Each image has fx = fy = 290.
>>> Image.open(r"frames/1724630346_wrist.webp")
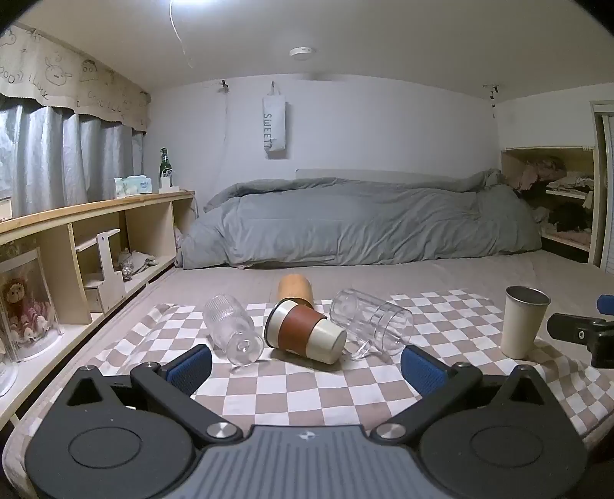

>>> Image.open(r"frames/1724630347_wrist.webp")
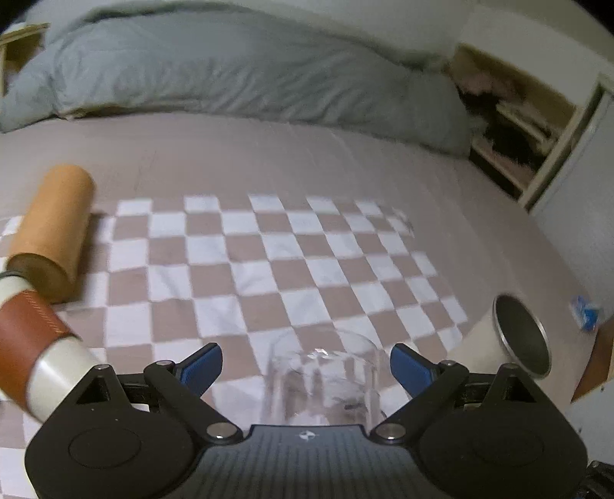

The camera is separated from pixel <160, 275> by 9.1 inches.
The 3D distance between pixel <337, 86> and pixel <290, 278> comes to 34.3 inches.
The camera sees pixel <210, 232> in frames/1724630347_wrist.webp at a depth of 11.2 inches.
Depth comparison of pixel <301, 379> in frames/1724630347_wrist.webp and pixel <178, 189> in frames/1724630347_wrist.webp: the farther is pixel <178, 189> in frames/1724630347_wrist.webp.
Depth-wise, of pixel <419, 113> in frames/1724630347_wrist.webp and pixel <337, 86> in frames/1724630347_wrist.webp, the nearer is pixel <337, 86> in frames/1724630347_wrist.webp.
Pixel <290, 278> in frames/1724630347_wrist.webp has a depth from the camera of 11.0 inches.
